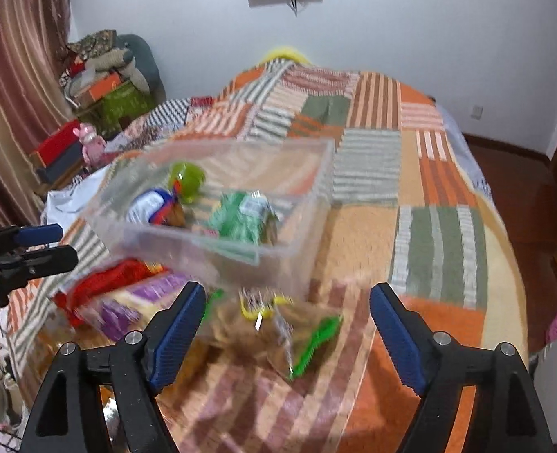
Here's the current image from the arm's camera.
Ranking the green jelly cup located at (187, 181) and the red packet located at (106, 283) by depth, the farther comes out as the green jelly cup.
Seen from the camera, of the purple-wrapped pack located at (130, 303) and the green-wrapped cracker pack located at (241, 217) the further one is the green-wrapped cracker pack.
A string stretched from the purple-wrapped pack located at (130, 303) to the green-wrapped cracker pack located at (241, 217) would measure 101 millimeters.
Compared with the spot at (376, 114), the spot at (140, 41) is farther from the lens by 676 millimeters.
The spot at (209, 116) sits 559 millimeters from the camera.
